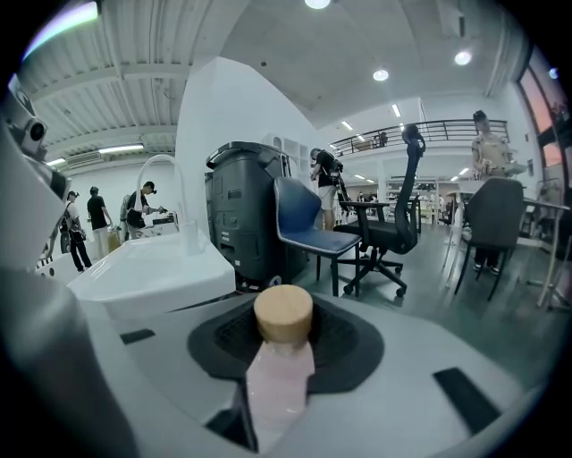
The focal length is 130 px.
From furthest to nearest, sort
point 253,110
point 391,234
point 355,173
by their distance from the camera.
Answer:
1. point 355,173
2. point 253,110
3. point 391,234

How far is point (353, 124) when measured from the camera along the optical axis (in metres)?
4.707

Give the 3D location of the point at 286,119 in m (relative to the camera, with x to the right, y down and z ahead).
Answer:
(0.008, -2.151, 2.281)

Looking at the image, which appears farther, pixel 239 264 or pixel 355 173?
pixel 355 173

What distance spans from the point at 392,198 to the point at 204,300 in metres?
5.710

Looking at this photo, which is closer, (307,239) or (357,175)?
(307,239)

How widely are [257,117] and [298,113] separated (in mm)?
1137

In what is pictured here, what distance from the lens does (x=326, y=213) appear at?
198.7cm

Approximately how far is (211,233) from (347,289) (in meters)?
1.130

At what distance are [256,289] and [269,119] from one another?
8.752 ft

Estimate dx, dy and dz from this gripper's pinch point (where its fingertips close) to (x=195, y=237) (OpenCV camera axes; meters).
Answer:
(-0.292, -0.017, 0.287)

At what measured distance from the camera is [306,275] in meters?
1.092

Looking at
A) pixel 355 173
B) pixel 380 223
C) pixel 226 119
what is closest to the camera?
pixel 380 223

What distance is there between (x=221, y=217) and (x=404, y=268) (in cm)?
166.8

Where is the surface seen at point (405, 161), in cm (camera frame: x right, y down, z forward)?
(399.2, -217.7, 335.3)

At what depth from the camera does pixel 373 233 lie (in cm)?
74.6

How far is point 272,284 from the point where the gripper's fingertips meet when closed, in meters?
0.833

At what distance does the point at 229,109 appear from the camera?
157.8 cm

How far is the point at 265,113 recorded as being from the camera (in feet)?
6.568

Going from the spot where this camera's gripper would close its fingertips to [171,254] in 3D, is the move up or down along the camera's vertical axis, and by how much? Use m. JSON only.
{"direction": "down", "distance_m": 0.043}

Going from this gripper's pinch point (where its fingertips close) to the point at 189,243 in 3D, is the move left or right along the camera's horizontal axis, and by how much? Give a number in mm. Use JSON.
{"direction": "left", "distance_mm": 306}

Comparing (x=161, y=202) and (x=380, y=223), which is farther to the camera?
(x=161, y=202)

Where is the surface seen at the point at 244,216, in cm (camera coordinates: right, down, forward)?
(-24.5, -5.6, 77.0)

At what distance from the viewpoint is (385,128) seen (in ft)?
11.753

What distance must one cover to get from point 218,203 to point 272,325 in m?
0.983

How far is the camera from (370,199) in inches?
196.71

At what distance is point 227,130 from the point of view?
1.623 m
